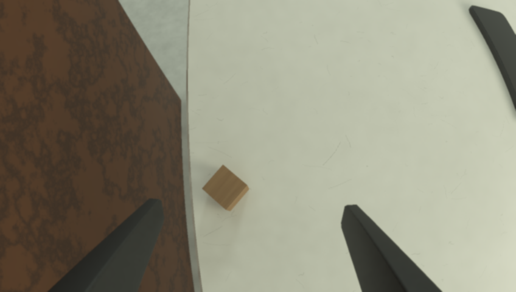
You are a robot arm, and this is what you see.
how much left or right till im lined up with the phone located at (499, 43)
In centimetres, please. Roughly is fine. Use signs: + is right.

26

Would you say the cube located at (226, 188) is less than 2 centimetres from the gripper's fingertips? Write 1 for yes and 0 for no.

0

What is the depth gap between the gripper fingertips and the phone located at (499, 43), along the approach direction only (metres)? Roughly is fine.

0.11

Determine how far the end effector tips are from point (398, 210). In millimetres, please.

103

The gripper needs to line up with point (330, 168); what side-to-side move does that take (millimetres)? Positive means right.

48

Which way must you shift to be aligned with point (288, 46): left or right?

right

